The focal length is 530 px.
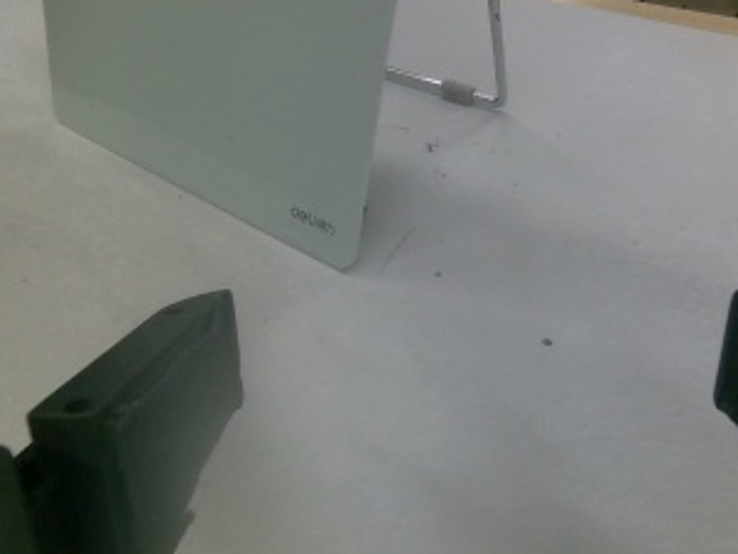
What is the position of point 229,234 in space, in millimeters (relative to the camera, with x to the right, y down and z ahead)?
(-54, -17, 218)

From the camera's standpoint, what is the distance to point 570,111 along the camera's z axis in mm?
276

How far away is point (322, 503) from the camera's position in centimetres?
13.4

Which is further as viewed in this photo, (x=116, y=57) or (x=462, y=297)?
(x=116, y=57)

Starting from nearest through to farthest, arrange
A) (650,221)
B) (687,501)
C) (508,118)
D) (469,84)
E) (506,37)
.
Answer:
(687,501)
(650,221)
(508,118)
(469,84)
(506,37)

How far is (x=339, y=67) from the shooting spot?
17.1 cm

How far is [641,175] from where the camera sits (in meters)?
0.229

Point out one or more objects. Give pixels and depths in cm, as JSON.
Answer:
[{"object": "metal stand leg", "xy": [498, 57], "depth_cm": 25.0}]

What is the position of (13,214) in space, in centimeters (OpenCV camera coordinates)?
(-14.8, -2.6, 24.0)

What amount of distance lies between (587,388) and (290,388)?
0.087 meters

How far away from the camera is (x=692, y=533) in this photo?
11.8 centimetres

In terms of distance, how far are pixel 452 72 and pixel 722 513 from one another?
27.8 centimetres

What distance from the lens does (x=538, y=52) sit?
1.100ft

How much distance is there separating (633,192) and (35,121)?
0.308m

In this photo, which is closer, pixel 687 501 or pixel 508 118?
pixel 687 501

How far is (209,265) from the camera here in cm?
20.5

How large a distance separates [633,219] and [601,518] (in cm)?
12.8

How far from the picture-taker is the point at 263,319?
18.2 centimetres
